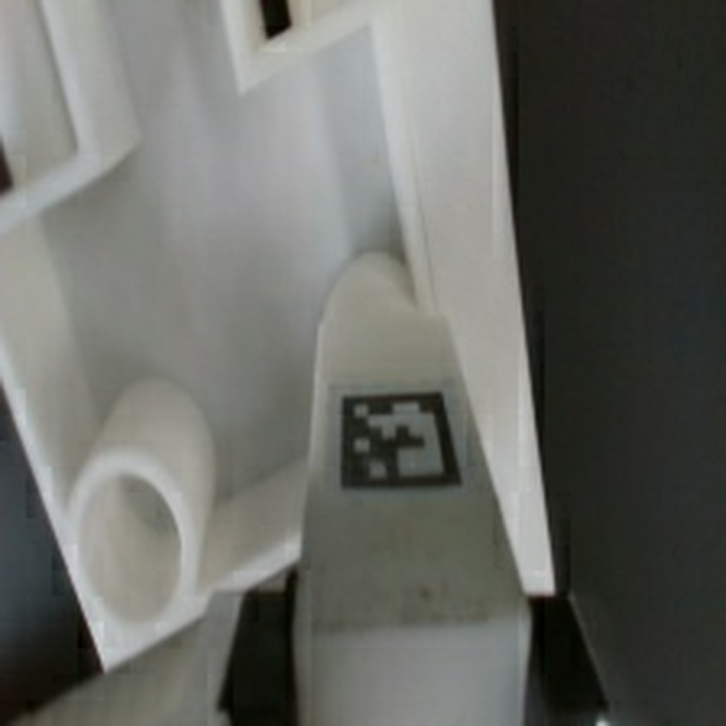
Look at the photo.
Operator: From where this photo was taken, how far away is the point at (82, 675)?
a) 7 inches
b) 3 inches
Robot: a) 7 inches
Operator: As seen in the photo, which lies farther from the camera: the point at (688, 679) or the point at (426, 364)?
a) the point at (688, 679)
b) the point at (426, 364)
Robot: a) the point at (688, 679)
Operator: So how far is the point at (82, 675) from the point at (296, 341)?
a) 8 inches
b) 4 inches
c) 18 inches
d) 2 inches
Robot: b) 4 inches
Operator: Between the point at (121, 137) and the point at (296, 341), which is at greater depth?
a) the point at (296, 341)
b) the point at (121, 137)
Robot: a) the point at (296, 341)
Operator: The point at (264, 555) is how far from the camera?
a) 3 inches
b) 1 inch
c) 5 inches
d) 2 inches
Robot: c) 5 inches
